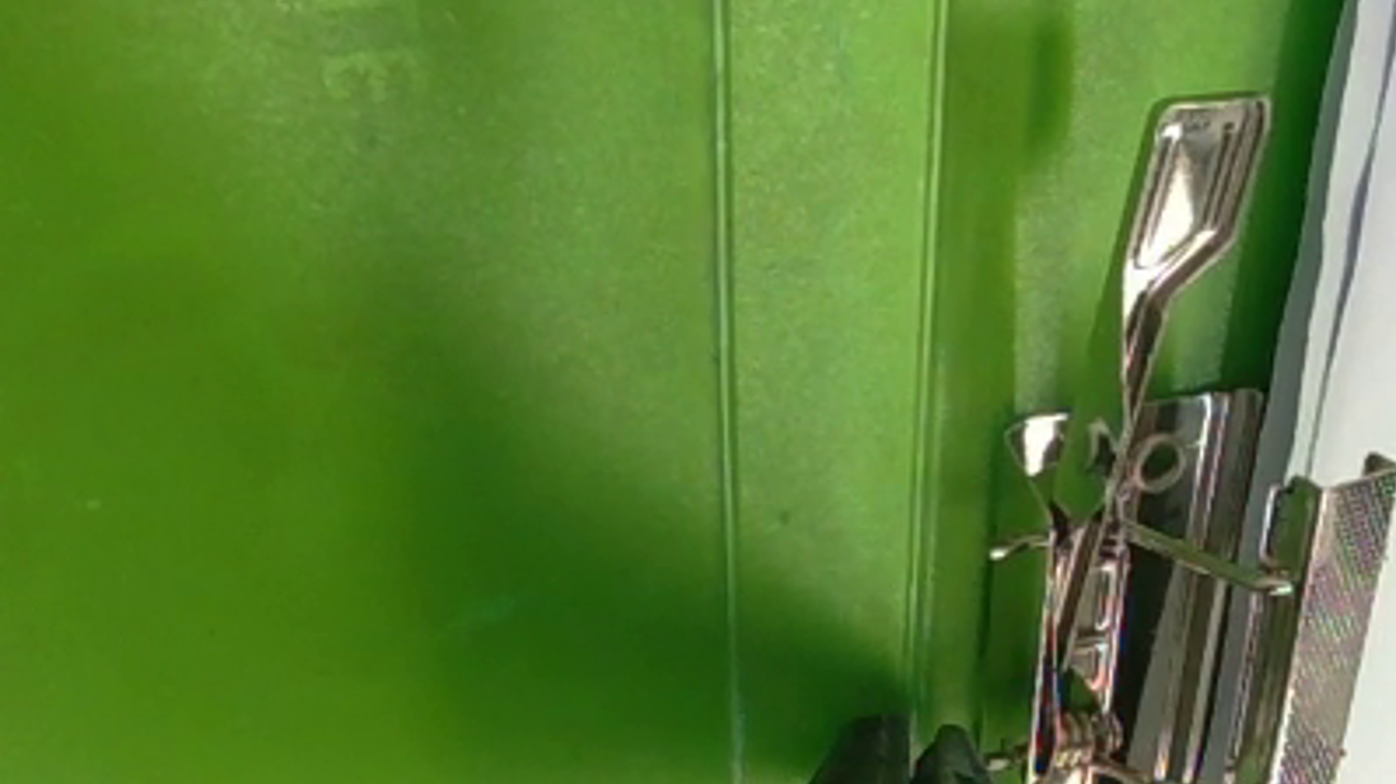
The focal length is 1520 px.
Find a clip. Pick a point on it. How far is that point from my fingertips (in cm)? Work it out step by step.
Where the fingertips would meet: at (899, 764), depth ~ 14.9 cm
Clip: at (1187, 610), depth ~ 14.6 cm
Forward = object depth - fingertip depth = 14.6 - 14.9 = -0.3 cm
Right of the fingertips ~ 2.8 cm
Down from the fingertips ~ -1.5 cm
Straight-line distance = sqrt(forward**2 + right**2 + down**2) = sqrt((-0.3)**2 + 2.8**2 + (-1.5)**2) = 3.2 cm
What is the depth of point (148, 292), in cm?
10.1
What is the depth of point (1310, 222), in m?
0.140
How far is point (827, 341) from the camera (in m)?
0.127
